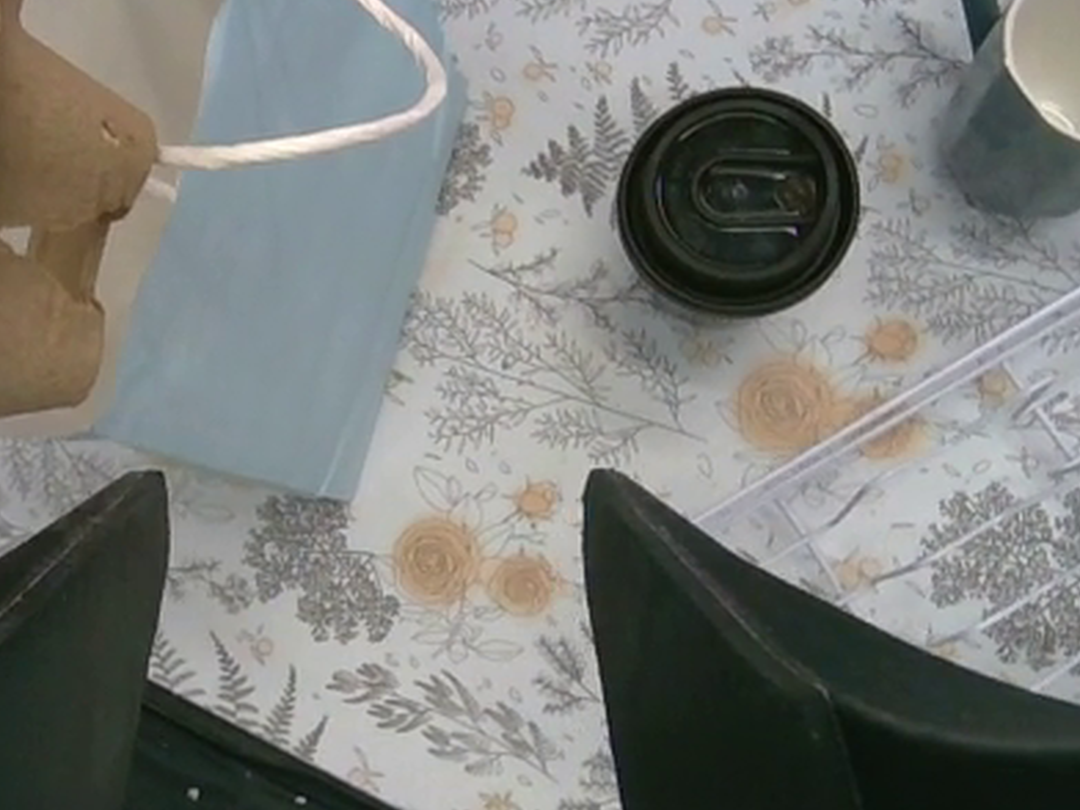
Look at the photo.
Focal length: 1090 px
Where would you grab the black lid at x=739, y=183, its right or left side, to pull it out toward the nearest side edge of the image? right
If the black lid slid sideways at a constant speed, which way, right or left, would get it out of the photo sooner? right
